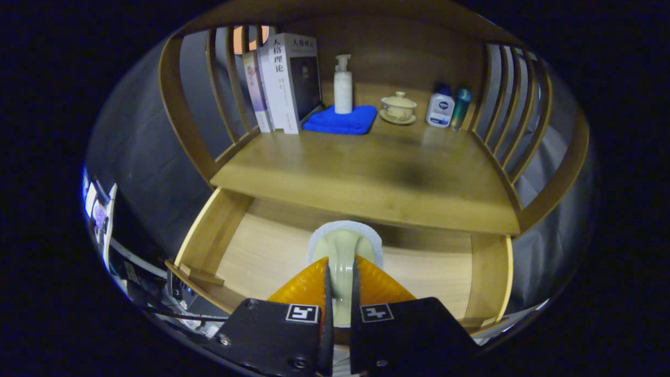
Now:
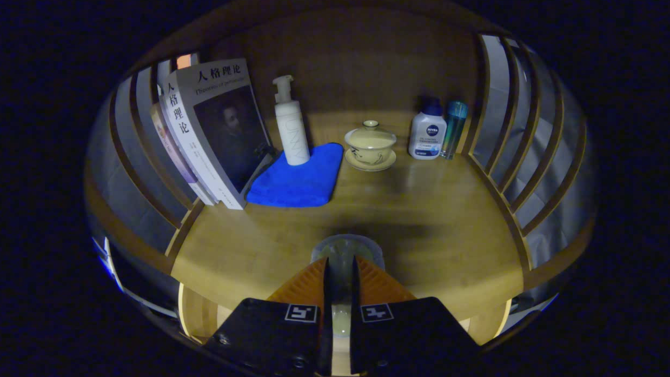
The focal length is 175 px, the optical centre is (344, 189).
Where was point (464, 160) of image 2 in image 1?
[468, 134]
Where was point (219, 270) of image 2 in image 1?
[270, 165]
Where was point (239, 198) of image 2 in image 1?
[298, 124]
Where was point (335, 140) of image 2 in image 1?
[371, 104]
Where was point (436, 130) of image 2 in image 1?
[446, 105]
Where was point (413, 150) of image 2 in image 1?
[429, 118]
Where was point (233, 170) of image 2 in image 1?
[299, 105]
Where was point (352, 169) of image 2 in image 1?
[382, 122]
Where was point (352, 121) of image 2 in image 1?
[386, 92]
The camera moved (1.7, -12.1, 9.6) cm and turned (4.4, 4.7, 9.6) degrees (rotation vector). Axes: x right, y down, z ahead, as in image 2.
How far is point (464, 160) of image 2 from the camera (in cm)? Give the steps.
Same point in image 1: (468, 134)
Lens distortion: too large to triangulate
Estimated depth ≈ 28.7 cm
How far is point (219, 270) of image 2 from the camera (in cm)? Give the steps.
Same point in image 1: (270, 165)
Lens distortion: too large to triangulate
Estimated depth ≈ 15.4 cm
